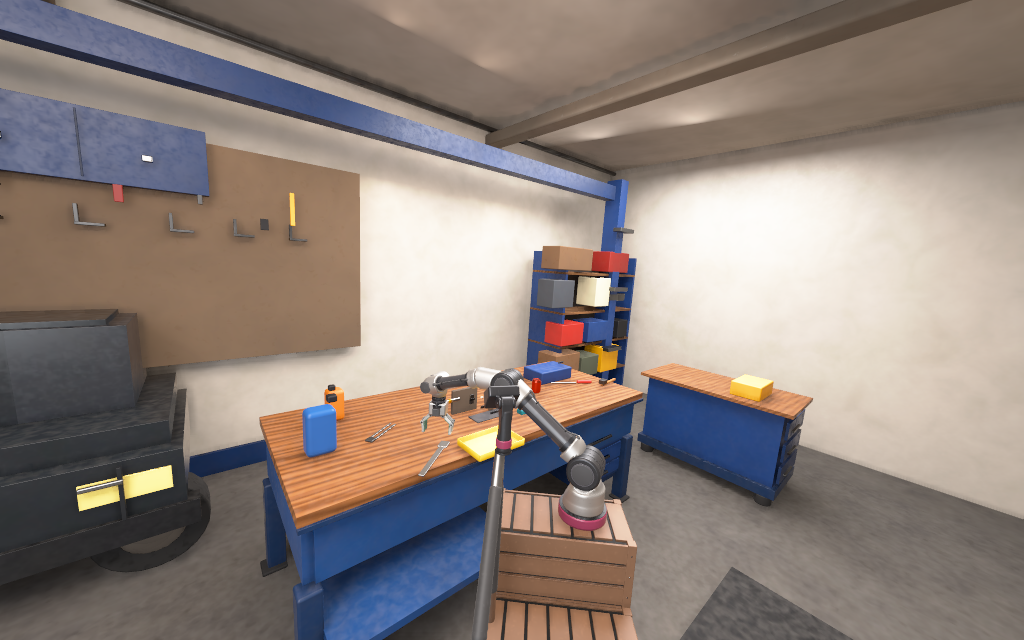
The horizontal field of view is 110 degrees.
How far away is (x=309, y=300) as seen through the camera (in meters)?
2.963

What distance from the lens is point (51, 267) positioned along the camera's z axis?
2072 millimetres

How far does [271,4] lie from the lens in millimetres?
2202

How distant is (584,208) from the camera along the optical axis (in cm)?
527.1

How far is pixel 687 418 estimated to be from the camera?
3.255 metres

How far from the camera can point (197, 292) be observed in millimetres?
2502

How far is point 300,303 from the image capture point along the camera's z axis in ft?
9.594

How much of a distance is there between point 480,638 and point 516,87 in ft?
11.495

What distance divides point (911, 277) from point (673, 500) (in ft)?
9.805

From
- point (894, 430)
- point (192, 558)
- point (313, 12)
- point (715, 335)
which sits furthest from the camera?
point (715, 335)

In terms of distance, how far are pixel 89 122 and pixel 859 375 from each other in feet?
20.458

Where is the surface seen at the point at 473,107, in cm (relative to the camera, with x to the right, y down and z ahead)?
(-37.4, -206.7, 350.7)

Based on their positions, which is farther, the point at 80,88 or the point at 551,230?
the point at 551,230

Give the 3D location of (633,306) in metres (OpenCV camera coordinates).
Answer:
(1.813, -0.201, 5.380)

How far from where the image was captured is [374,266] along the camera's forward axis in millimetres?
3431

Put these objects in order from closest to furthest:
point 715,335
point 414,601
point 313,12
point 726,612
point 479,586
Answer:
point 479,586, point 414,601, point 726,612, point 313,12, point 715,335

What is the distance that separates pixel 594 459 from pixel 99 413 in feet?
8.525

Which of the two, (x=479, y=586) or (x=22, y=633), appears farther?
(x=22, y=633)

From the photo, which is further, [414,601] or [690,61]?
[690,61]

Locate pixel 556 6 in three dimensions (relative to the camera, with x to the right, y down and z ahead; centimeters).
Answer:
(25.6, -180.2, 207.2)

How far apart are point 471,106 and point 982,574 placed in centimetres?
515.3

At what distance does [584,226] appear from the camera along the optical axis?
5334mm

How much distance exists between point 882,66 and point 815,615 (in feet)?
11.396
